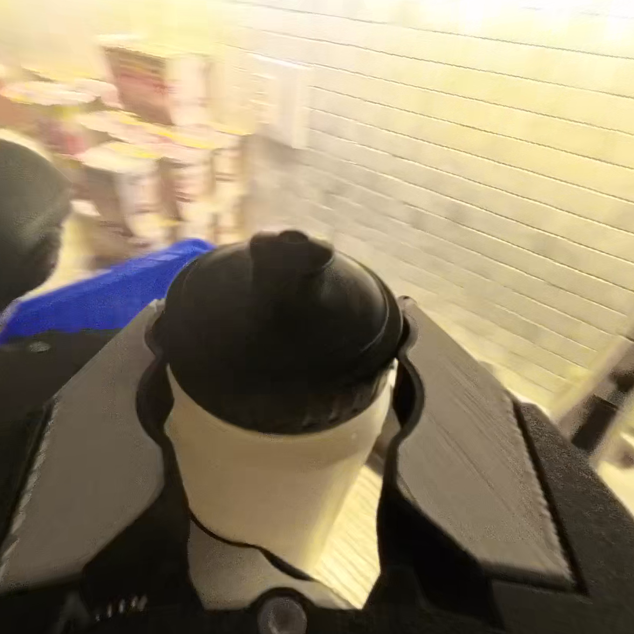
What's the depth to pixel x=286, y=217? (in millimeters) Estimated at 809 mm.
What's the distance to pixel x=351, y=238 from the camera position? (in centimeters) Around 72.5 cm.
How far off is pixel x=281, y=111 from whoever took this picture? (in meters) 0.708 m from the camera.
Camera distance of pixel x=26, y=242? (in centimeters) It's roughly 10.1 cm from the lens.
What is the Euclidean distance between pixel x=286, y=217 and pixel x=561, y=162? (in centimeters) Roughly 44.9 cm.
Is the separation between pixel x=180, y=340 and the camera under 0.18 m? Yes.
